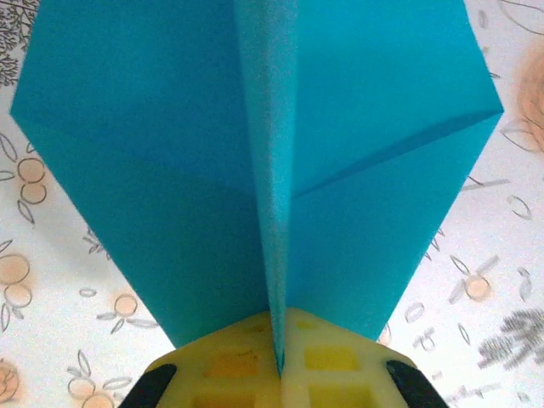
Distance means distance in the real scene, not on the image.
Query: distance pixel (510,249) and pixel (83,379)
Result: roughly 17 centimeters
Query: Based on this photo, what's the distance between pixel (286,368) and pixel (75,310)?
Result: roughly 10 centimeters
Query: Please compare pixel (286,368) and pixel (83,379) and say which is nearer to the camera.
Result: pixel (286,368)
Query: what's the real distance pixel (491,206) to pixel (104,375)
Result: roughly 16 centimeters
